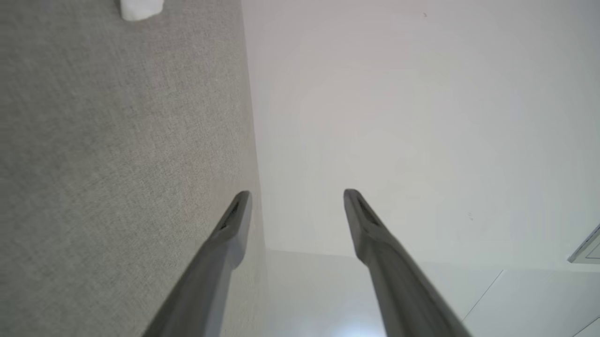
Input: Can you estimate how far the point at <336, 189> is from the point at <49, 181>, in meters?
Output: ~0.651 metres
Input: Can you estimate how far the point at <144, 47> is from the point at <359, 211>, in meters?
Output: ~0.166 metres
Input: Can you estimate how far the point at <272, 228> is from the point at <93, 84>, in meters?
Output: ~0.781 metres
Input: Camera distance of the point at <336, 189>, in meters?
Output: ~0.705 metres
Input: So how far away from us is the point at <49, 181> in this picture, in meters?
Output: ~0.103 metres
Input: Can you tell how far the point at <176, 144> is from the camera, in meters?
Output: ~0.182 metres
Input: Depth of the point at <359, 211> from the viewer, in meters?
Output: ~0.087 metres
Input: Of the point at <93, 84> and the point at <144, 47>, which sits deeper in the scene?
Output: the point at <144, 47>
